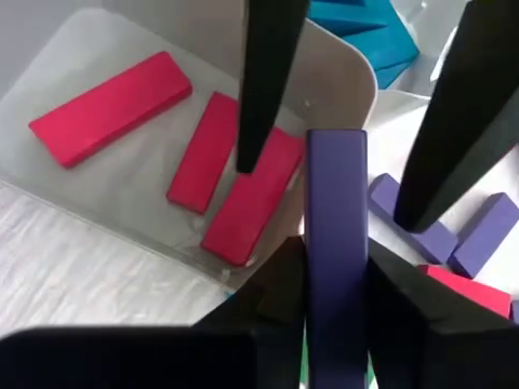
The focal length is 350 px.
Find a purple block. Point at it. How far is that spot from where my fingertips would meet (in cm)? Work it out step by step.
Where the fingertips would meet: at (326, 254), depth ≈ 10.9 cm
Purple block: at (336, 230), depth ≈ 8.8 cm
Ahead = object depth − fingertip depth = 8.8 − 10.9 = -2.1 cm
Right of the fingertips ≈ 0.1 cm
Down from the fingertips ≈ -0.9 cm
Total distance = √(ahead² + right² + down²) = √((-2.1)² + 0.1² + (-0.9)²) = 2.3 cm
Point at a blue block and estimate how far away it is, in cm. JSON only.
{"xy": [343, 19], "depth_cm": 24.3}
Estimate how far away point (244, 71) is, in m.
0.078
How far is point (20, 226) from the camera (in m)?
0.205
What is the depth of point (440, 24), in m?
0.273
